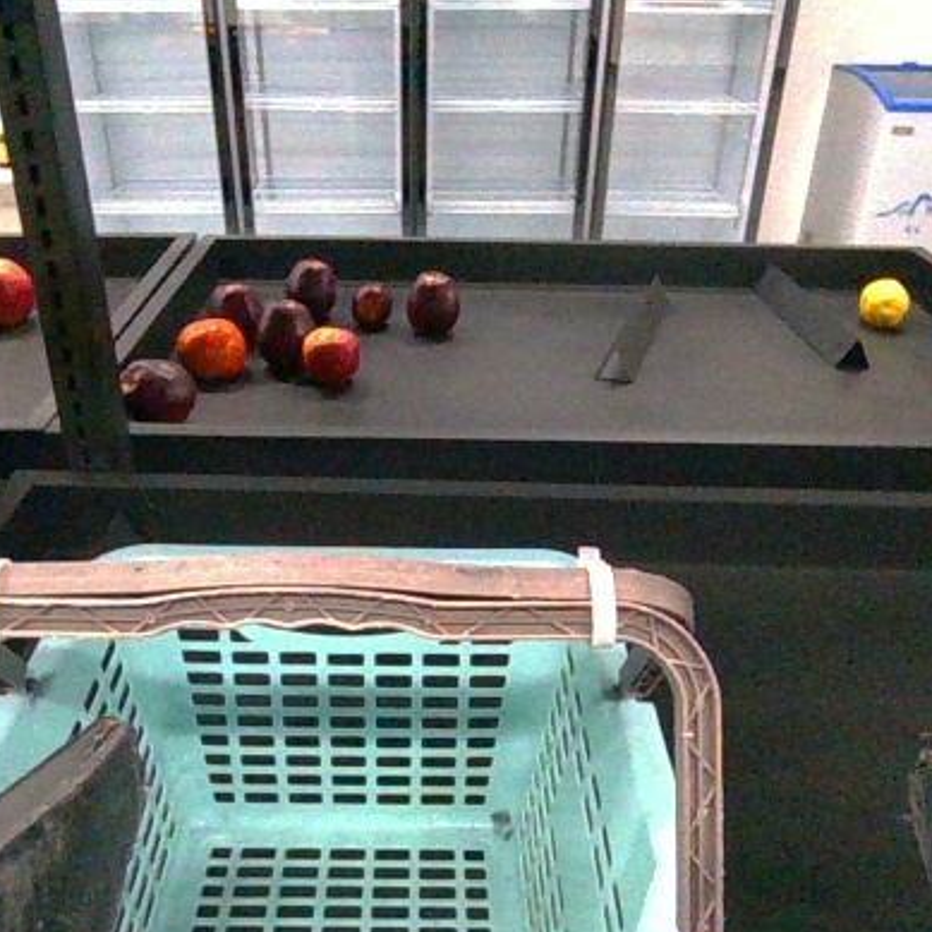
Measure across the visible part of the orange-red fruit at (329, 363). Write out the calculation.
Actual size: about 7.4 cm
Endpoints: (325, 385), (337, 329)
Size in the image = sqrt((337 - 325)^2 + (385 - 329)^2) = 57 px
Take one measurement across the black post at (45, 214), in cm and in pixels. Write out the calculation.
Actual size: about 5.6 cm
Endpoints: (21, 219), (90, 206)
Size in the image = sqrt((90 - 21)^2 + (219 - 206)^2) = 70 px
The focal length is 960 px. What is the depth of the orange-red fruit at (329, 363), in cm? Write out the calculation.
Depth = focal length * actual size / size in the image = 960 * 7.4 / 57 = 124.6 cm
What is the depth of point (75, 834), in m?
0.09
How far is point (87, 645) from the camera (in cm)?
48.2
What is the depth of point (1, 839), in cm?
7.8
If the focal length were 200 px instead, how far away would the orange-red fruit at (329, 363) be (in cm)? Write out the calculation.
Depth = focal length * actual size / size in the image = 200 * 7.4 / 57 = 26.0 cm
